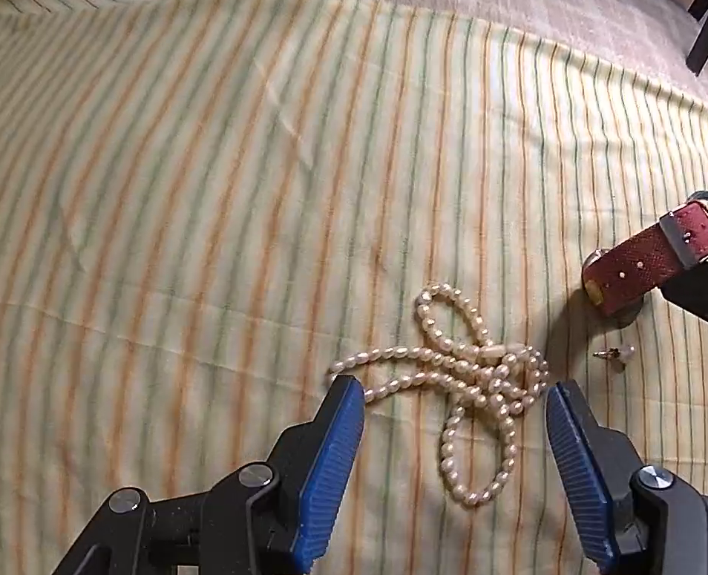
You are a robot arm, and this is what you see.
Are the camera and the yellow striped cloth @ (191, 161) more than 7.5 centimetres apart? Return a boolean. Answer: True
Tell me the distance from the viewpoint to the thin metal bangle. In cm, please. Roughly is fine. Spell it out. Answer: No thin metal bangle in this image.
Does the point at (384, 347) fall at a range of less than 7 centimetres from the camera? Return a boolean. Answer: False
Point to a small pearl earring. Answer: (615, 355)
